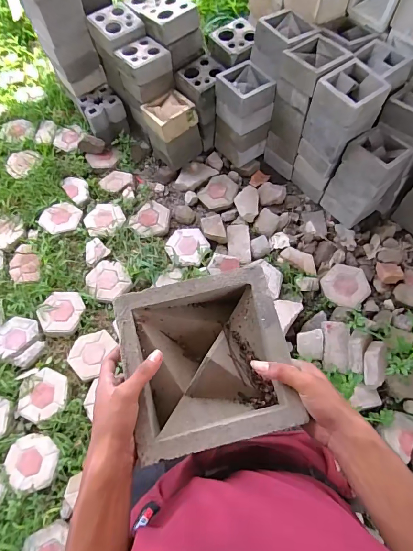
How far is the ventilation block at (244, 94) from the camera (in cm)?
160.3
